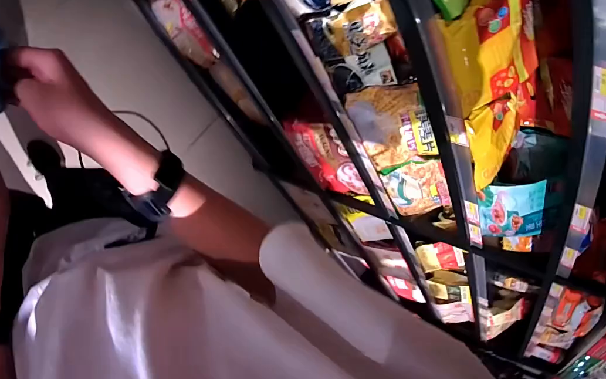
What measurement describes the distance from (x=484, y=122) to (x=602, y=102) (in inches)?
12.61

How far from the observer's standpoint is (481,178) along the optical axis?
785 millimetres

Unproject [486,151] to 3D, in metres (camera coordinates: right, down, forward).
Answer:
(0.404, -0.078, 0.721)

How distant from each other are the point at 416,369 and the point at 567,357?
168.8cm

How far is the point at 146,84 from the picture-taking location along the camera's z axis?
1.09 m

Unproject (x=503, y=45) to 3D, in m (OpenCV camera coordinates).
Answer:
(0.361, -0.253, 0.539)

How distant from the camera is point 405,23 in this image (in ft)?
1.64

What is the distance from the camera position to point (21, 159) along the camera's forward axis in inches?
37.61

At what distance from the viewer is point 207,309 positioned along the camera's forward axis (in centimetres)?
26.0

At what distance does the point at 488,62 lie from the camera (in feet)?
1.82

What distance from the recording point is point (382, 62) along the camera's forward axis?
733mm

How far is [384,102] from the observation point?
0.80m

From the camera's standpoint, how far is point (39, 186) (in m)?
0.95

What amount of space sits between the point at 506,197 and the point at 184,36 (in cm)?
106.5

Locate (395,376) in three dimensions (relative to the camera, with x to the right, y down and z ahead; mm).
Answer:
(60, 124, 209)

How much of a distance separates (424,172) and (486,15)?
0.56 metres

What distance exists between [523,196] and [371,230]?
0.88 metres
